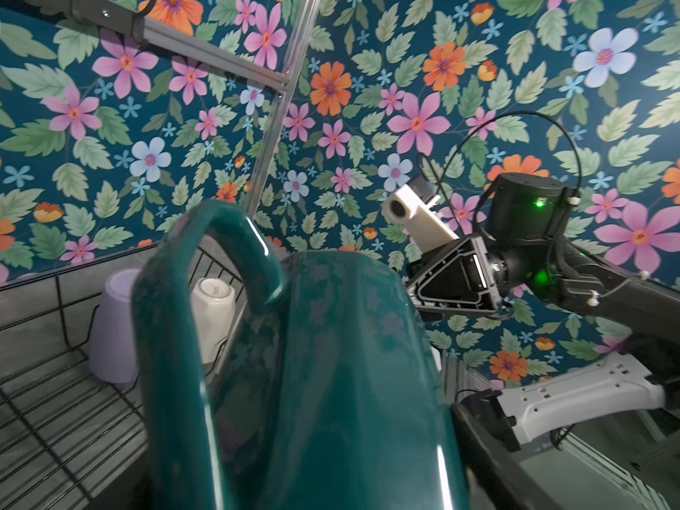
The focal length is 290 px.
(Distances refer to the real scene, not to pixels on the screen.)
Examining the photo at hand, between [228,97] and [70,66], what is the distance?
0.308 m

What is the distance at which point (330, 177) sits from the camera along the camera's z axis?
0.825m

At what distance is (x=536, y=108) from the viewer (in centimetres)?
61.2

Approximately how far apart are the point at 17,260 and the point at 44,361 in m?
0.206

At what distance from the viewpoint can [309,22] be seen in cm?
72.2

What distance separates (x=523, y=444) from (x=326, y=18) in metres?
0.922

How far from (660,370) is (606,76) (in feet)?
1.630

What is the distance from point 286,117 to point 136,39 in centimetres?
45.2

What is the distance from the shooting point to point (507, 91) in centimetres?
62.3

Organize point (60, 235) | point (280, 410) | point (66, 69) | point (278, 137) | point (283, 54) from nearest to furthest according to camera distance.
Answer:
point (280, 410) → point (66, 69) → point (60, 235) → point (283, 54) → point (278, 137)

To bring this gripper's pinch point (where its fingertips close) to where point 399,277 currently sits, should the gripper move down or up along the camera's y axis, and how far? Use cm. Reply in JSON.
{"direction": "up", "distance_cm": 4.3}

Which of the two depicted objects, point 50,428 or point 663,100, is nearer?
point 50,428

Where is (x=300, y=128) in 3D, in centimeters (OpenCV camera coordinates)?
(-11.6, -34.2, 81.9)

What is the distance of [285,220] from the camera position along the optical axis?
3.012 ft

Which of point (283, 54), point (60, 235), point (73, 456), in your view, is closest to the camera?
point (73, 456)

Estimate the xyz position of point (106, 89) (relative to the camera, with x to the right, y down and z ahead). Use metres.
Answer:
(-0.378, -0.251, 0.444)

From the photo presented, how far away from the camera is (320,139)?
80.7 cm

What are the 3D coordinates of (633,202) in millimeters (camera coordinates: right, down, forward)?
(582, -97, 595)

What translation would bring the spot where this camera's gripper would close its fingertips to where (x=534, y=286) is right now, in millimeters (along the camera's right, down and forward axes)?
(223, -19, 238)

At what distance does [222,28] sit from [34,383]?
629 millimetres

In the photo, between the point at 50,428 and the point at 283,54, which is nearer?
the point at 50,428

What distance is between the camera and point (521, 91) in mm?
614

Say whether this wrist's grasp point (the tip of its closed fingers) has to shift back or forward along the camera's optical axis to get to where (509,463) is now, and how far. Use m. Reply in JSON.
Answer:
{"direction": "back", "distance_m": 0.024}

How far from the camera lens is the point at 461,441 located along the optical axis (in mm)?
86

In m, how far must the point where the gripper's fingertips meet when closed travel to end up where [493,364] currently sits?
0.841

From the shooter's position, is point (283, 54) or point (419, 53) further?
point (283, 54)

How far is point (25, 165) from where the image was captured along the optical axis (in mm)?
399
